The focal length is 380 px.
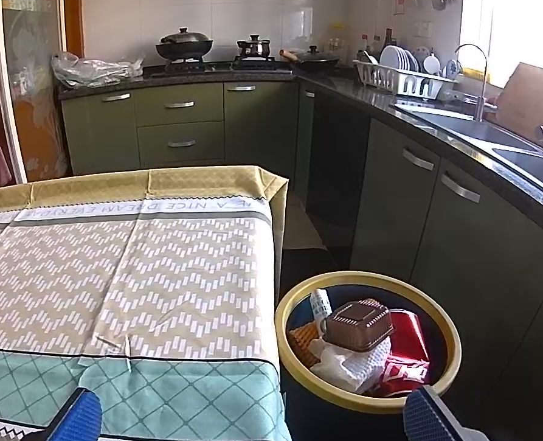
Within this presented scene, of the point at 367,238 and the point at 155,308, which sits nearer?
the point at 155,308

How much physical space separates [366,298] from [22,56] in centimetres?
167.6

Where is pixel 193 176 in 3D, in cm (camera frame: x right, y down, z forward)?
(-13.5, -7.9, 64.6)

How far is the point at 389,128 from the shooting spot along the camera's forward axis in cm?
102.7

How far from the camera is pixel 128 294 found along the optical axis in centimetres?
38.5

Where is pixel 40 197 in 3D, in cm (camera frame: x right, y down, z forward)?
(-43.0, -6.0, 61.2)

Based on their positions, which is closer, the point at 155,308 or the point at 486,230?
the point at 155,308

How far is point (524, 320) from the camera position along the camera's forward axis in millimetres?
532

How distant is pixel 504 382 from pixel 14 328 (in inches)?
30.85

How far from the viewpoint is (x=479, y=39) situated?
1341 millimetres

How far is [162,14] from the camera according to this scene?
2033 millimetres

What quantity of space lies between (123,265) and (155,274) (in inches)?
1.85

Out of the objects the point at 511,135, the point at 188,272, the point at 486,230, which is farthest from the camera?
the point at 511,135

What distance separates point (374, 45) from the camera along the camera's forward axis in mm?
1931

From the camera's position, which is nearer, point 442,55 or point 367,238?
point 367,238

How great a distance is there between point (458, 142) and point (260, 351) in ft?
2.32

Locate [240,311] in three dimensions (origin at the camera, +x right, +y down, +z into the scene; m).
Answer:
(-0.031, 0.091, 0.369)

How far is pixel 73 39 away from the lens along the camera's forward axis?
190.7 cm

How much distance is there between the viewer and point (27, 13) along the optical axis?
1269mm

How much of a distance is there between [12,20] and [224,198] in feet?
4.62

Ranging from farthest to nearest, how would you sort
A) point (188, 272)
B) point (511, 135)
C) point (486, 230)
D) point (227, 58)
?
1. point (227, 58)
2. point (511, 135)
3. point (486, 230)
4. point (188, 272)

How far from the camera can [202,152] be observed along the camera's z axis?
6.545ft

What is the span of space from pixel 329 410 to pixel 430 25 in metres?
1.79
